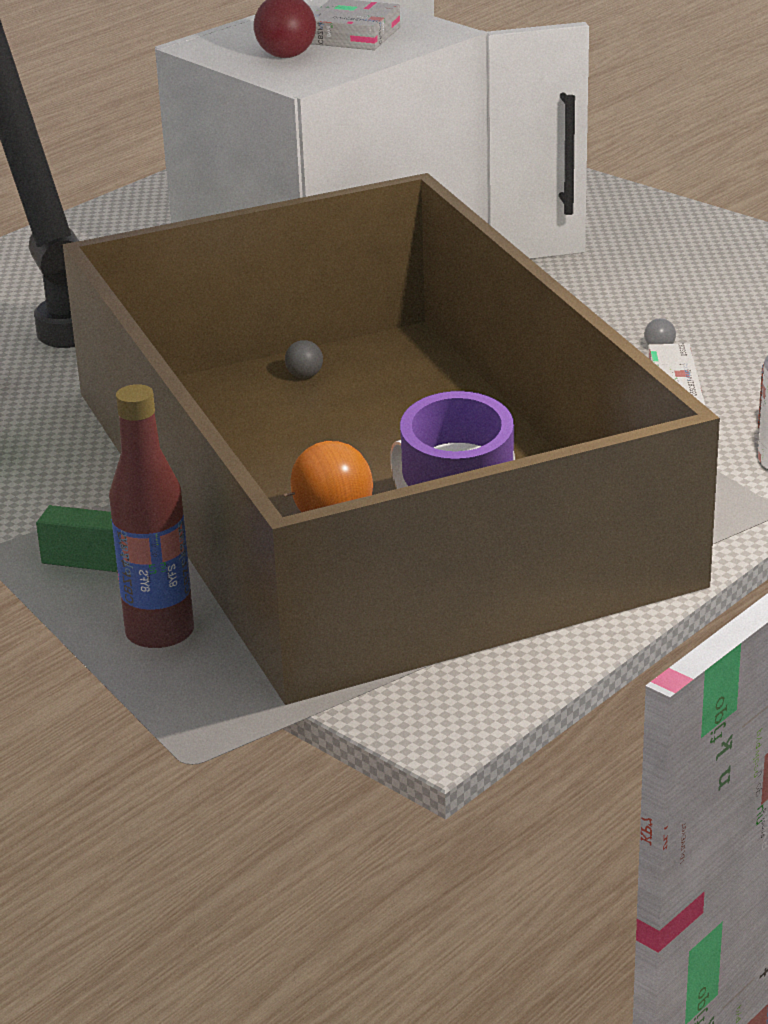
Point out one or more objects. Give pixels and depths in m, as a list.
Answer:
- box [355, 23]: 2.279 m

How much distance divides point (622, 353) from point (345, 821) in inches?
44.74

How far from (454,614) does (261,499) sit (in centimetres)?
19.8

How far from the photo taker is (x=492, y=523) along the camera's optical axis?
173.7cm

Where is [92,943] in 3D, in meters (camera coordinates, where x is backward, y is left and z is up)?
(-2.663, 0.365, -0.540)

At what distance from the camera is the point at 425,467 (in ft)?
5.813

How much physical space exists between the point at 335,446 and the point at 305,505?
0.060 meters

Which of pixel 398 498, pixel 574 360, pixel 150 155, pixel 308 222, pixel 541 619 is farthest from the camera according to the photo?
pixel 150 155

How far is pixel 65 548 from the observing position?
1.920 m

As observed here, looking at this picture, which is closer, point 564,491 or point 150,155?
point 564,491

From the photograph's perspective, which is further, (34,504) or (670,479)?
(34,504)

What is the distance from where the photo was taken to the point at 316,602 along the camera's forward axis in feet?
5.590

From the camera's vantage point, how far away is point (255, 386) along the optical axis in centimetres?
221.2

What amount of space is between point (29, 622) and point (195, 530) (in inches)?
57.09

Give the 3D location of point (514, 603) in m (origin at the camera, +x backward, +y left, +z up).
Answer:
(-1.788, -0.110, -0.077)

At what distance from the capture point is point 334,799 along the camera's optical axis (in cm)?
288.9

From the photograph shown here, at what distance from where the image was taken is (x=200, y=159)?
2328mm

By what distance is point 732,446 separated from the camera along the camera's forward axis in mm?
2080
